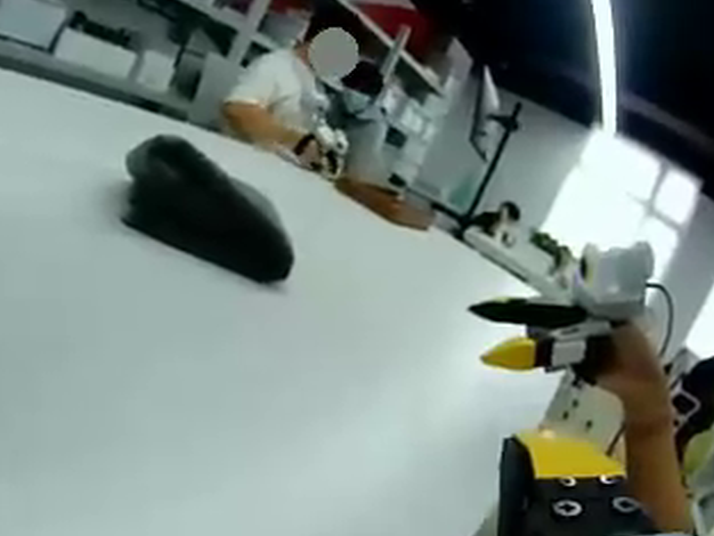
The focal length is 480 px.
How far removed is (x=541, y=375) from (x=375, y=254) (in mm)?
383

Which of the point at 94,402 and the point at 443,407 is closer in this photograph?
the point at 94,402

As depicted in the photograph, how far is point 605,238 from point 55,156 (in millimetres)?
6293

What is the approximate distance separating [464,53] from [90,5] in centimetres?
446.4

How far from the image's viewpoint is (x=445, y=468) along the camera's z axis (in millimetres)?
333

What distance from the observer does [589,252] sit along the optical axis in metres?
0.440

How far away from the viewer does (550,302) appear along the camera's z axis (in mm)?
500

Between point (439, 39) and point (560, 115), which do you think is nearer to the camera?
point (439, 39)

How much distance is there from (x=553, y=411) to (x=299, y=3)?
3.814 meters

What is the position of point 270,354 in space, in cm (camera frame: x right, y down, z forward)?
(-6.3, 6.5, 35.5)

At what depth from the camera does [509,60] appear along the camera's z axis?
219.89 inches

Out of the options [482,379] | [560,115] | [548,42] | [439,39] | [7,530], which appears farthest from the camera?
[560,115]

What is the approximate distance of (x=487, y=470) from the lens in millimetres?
358

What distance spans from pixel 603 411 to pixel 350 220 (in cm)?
392.6

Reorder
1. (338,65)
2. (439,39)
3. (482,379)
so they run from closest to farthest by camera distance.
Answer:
1. (482,379)
2. (338,65)
3. (439,39)

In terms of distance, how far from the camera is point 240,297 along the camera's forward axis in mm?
422

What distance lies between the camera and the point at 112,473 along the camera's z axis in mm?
176

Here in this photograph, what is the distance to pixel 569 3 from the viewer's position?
11.837ft

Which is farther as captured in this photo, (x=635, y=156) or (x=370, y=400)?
(x=635, y=156)

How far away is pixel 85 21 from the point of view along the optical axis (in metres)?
2.251

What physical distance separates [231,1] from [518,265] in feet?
8.745

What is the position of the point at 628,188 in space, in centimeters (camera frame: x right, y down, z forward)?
(361.6, -92.3, 554.8)

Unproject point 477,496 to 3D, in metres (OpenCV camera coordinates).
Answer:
(0.096, 0.164, 0.319)
